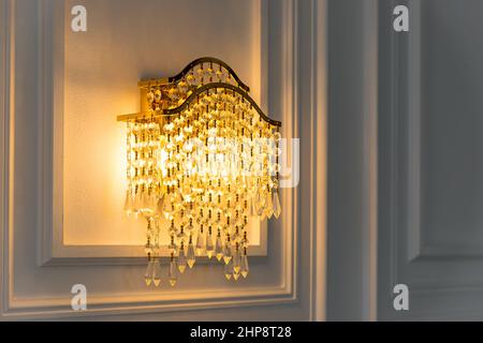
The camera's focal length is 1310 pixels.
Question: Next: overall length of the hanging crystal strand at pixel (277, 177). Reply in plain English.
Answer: About 0.13 meters, I think.

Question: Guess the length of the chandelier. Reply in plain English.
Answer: It measures roughly 0.32 meters.

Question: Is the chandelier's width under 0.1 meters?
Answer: no

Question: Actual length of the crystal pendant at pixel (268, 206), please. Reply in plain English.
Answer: It's 0.04 meters long.

